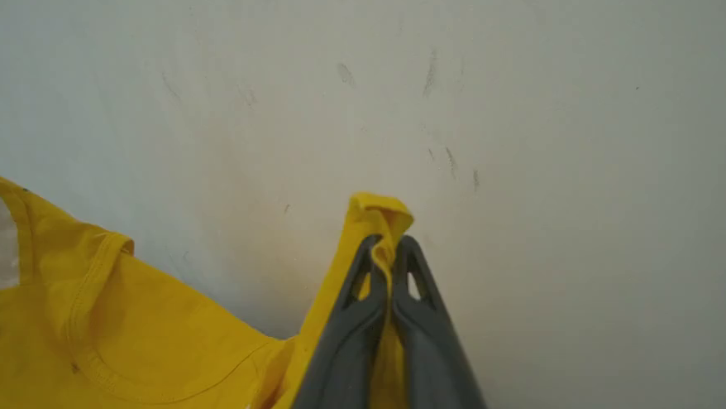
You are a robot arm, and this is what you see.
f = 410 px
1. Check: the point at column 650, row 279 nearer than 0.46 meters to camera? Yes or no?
Yes
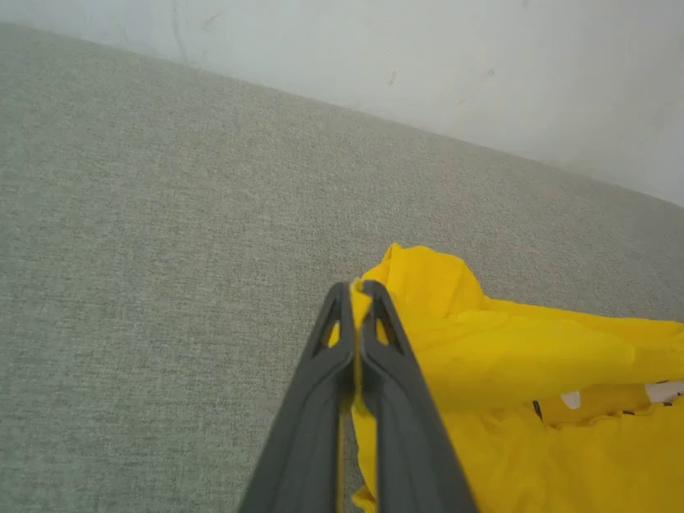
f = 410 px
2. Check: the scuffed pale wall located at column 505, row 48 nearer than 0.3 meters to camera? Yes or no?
No
